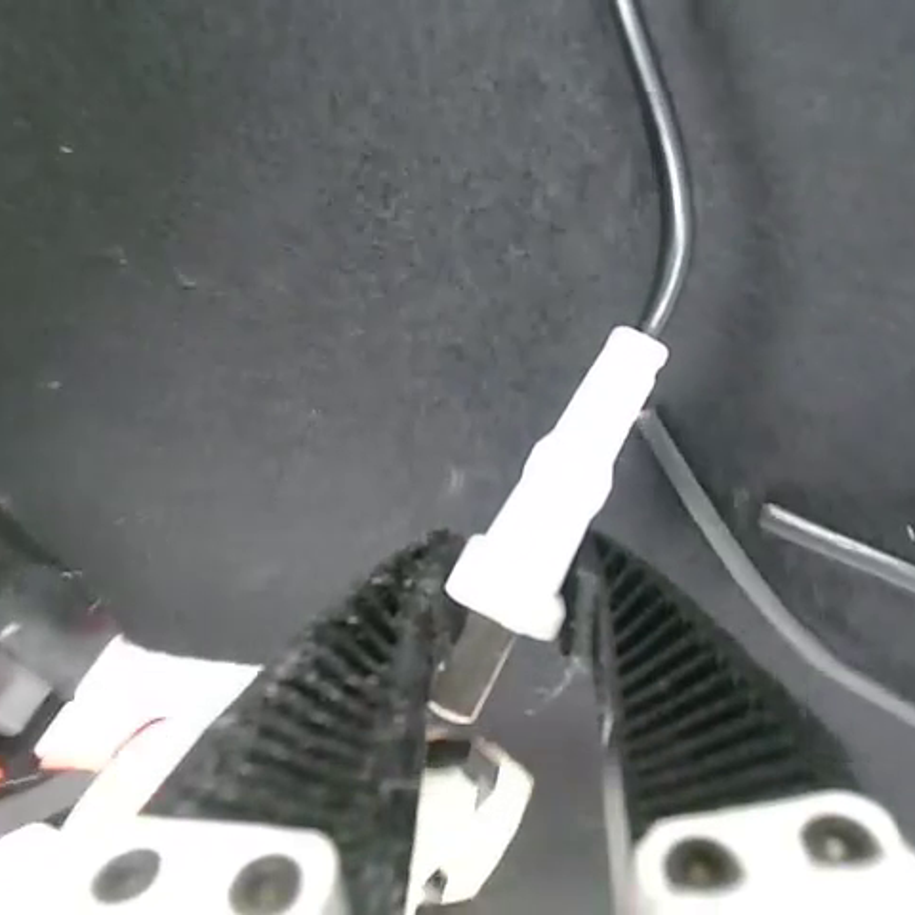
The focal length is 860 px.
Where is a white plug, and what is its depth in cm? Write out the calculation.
Location: (509, 572)
Endpoints: (495, 619), (639, 333)
Size in pixels = sqrt((639 - 495)^2 + (619 - 333)^2) = 320 px
Physical size: about 4.6 cm
Depth = focal length * physical size / size in pixels = 860 * 4.6 / 320 = 12.4 cm
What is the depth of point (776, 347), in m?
0.140
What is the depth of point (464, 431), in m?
0.158
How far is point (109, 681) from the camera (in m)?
0.211
